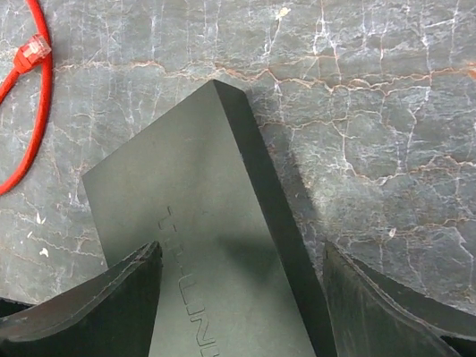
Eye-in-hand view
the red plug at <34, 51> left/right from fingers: 135 millimetres left.
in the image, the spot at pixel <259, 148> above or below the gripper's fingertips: Above.
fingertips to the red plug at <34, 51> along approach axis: 151 millimetres.
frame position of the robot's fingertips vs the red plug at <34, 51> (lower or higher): Lower.
